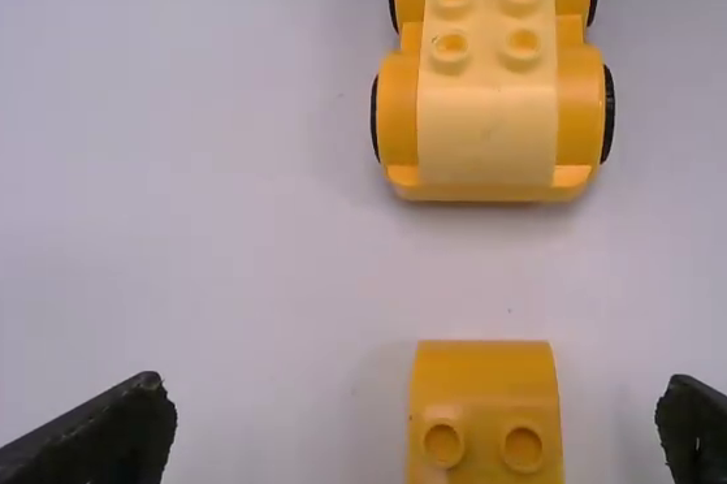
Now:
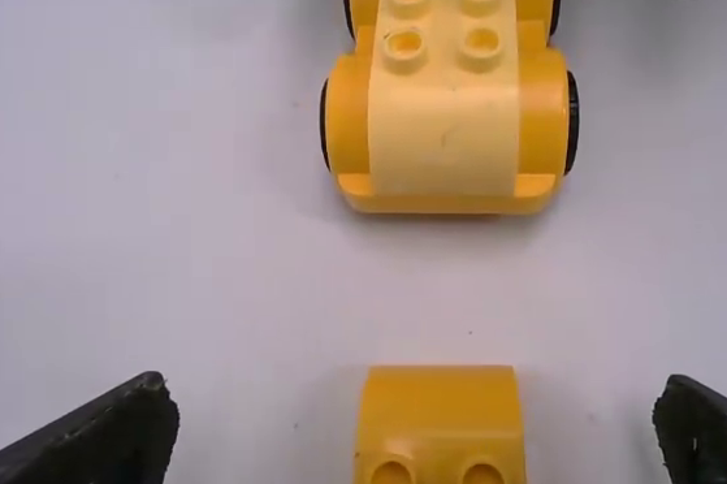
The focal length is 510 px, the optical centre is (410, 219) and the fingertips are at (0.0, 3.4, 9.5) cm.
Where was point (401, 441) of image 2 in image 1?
[450, 406]
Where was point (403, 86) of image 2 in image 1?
[450, 86]
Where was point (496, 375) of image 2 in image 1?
[534, 349]
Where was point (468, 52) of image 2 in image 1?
[510, 53]
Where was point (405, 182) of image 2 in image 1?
[450, 175]
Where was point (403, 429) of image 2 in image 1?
[451, 395]
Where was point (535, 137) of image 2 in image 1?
[572, 131]
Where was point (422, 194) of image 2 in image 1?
[466, 185]
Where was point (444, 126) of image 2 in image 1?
[487, 124]
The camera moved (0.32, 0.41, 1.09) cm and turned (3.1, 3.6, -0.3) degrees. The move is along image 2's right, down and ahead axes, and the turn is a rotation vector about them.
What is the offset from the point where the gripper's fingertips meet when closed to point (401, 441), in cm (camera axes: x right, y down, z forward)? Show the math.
Same point in image 1: (450, 406)
Lens distortion: small
Without the rotation = (450, 406) rotated by (-3.1, -3.6, 0.3) degrees = (417, 437)
Shift in x = 417 − 401 = 16 px
Pixels from centre = 417 − 410 = 7 px
Depth = (focal length × move right − pixels from centre × move ahead) ÷ shift = (510 × 0.32 − 7 × 1.09) ÷ 16 = (163.2 − 7.63) ÷ 16 = 155.57 ÷ 16 = 9.7 cm
Right of the camera = (x − centre x) × depth ÷ focal length = (401 − 410) × 9.7 ÷ 510 = -0.2 cm
Down from the camera = (y − centre y) × depth ÷ focal length = (441 − 219) × 9.7 ÷ 510 = 4.2 cm
From the fingertips = (right, down, depth) − fingertips = (-0.2, 4.2, 9.7) − (0.0, 3.4, 9.5) = (-0.2, 0.8, 0.2) cm
If I closed now, would that point be between the fingertips? yes
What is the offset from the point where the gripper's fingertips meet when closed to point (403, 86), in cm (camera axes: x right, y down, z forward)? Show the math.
Same point in image 1: (450, 86)
Lens distortion: small
Without the rotation = (450, 86) rotated by (-3.1, -3.6, 0.3) degrees = (418, 116)
Shift in y = 116 − 86 = 30 px
Pixels from centre = 116 − 219 = -103 px
Depth = (focal length × move down − pixels from centre × move ahead) ÷ shift = (510 × 0.41 − (-103) × 1.09) ÷ 30 = (209.1 − (-112.27)) ÷ 30 = 321.37 ÷ 30 = 10.7 cm
Right of the camera = (x − centre x) × depth ÷ focal length = (403 − 410) × 10.7 ÷ 510 = -0.1 cm
Down from the camera = (y − centre y) × depth ÷ focal length = (86 − 219) × 10.7 ÷ 510 = -2.8 cm
From the fingertips = (right, down, depth) − fingertips = (-0.1, -2.8, 10.7) − (0.0, 3.4, 9.5) = (-0.1, -6.2, 1.2) cm
If I closed now, would that point be between the fingertips? no
